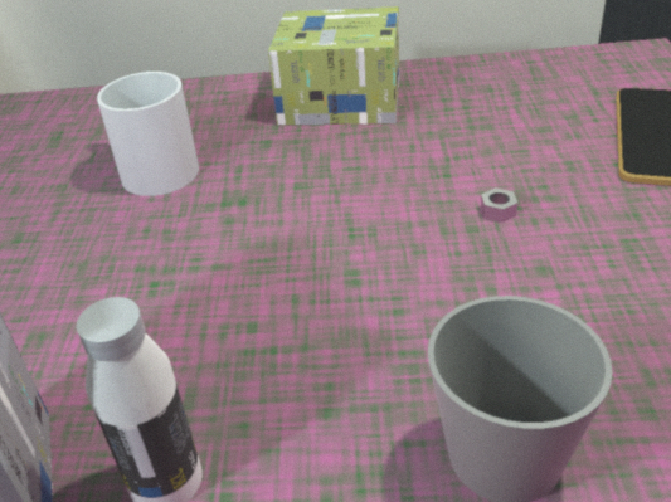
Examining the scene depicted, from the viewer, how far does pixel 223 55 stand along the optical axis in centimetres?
106.6

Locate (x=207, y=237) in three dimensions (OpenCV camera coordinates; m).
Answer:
(-0.108, -0.012, 0.595)

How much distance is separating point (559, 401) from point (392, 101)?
1.245 feet

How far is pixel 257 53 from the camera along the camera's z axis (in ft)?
3.494

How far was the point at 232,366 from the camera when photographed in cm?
48.3

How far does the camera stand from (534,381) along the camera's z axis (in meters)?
0.419

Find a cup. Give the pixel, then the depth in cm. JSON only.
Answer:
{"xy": [515, 383], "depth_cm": 42.6}

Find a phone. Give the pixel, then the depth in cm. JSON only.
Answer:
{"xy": [666, 139], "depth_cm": 64.9}

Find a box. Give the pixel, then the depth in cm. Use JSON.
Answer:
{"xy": [336, 67], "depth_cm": 68.6}

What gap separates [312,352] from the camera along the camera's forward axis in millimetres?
488

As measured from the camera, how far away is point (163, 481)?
0.385 m

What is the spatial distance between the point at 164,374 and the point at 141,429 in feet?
0.098

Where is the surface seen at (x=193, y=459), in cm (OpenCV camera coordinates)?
(-8.0, 11.7, 40.0)

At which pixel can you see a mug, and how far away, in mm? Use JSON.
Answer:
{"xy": [149, 132], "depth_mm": 609}

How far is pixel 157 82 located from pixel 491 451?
0.457 metres

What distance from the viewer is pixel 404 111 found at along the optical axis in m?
0.737

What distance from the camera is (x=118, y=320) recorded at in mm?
334
